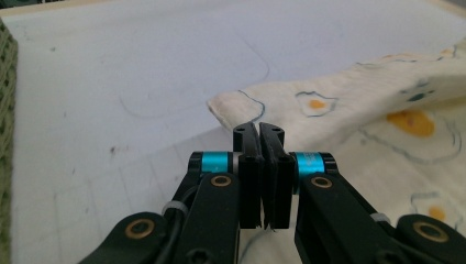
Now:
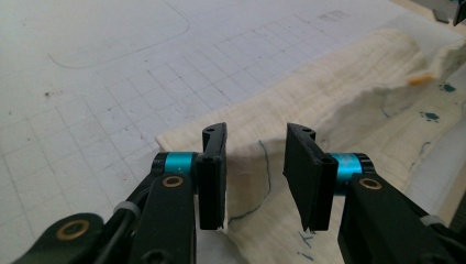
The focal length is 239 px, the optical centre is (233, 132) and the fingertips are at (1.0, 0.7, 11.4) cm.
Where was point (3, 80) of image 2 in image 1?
[74, 128]
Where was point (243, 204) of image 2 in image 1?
out of view
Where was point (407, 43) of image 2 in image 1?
out of view
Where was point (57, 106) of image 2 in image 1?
[121, 166]
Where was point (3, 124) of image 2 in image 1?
[65, 187]
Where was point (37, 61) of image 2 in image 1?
[109, 105]
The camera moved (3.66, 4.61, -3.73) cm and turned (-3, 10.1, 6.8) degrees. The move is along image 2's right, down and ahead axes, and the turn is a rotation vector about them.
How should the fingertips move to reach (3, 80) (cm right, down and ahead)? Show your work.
In image 1: (74, 128)
Lens distortion: small
With the camera's turn undone = (74, 128) rotated by (3, -10.1, -6.8) degrees = (4, 138)
Shift in y = 138 - 80 = 58 px
Pixels from centre = 138 - 132 = 6 px
Depth = (focal length * move down - pixels from centre * move ahead) / shift = (239 * 4.61 - 6 * (-3.73)) / 58 = (1101.79 - (-22.38)) / 58 = 1124.17 / 58 = 19.4 cm
Right of the camera = (x - centre x) * depth / focal length = (3 - 233) * 19.4 / 239 = -18.7 cm
Down from the camera = (y - centre y) * depth / focal length = (80 - 132) * 19.4 / 239 = -4.2 cm
Offset = (right, down, depth) - fingertips = (-18.7, -4.2, 19.4) - (1.0, 0.7, 11.4) = (-19.7, -4.9, 8.0) cm
Would closing now pinch that exact spot? no
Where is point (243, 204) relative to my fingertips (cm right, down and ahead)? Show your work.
In image 1: out of view, so can't triangulate
Depth ~ 13.0 cm
Right of the camera = (x - centre x) * depth / focal length = (243 - 233) * 13.0 / 239 = 0.5 cm
Down from the camera = (y - centre y) * depth / focal length = (204 - 132) * 13.0 / 239 = 3.9 cm
Offset = (right, down, depth) - fingertips = (0.5, 3.9, 13.0) - (1.0, 0.7, 11.4) = (-0.5, 3.2, 1.6) cm
Would closing now pinch that exact spot? no
